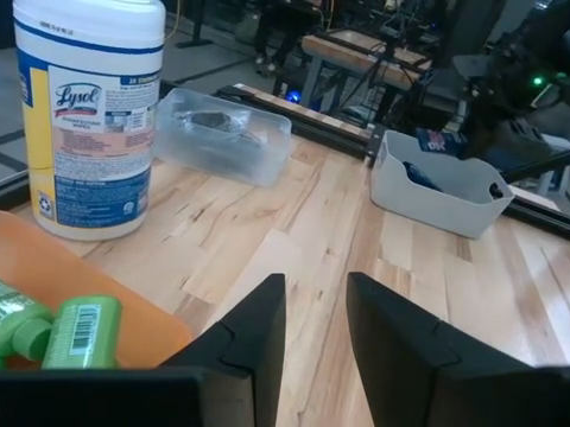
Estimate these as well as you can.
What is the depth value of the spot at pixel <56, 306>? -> 26.4 centimetres.
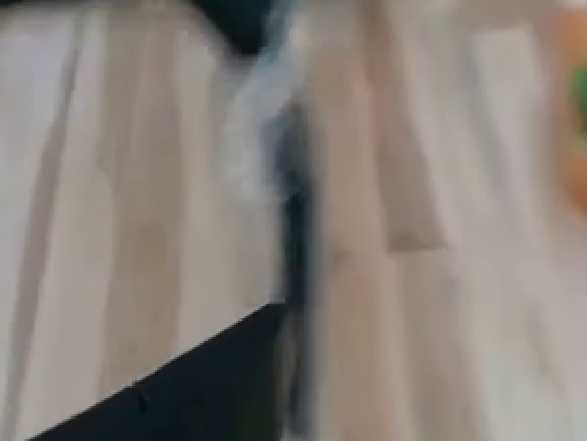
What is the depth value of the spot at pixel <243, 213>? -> 45.6 centimetres.
